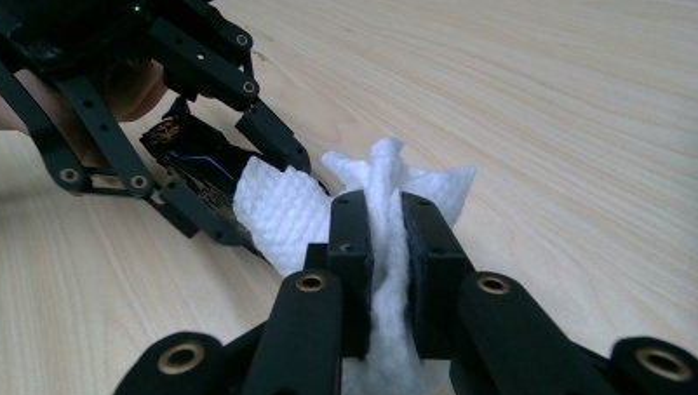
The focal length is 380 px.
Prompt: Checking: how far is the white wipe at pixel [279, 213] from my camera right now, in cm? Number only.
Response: 13.2

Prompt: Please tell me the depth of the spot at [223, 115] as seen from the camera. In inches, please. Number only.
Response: 11.8

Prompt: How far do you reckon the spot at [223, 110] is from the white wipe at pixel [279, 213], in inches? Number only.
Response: 8.1

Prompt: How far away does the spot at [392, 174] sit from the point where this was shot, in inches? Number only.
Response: 4.4

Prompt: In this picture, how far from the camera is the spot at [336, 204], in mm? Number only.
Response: 95

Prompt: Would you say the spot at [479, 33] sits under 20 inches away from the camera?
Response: Yes

